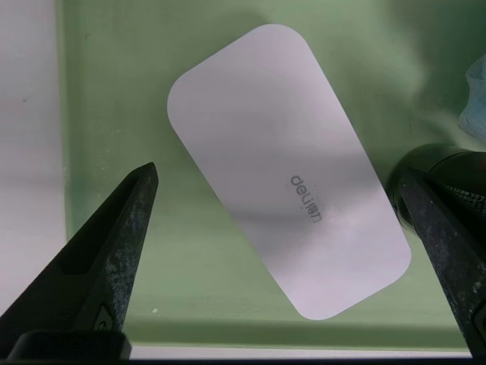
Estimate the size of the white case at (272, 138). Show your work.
Physical size ≈ 12.7 cm
Edge pixels: (218, 51), (370, 295)
Apparent size = sqrt((370 - 218)^2 + (295 - 51)^2) = 287 px
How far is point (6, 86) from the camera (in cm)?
14.3
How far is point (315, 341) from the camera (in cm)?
18.6
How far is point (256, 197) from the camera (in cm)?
13.3
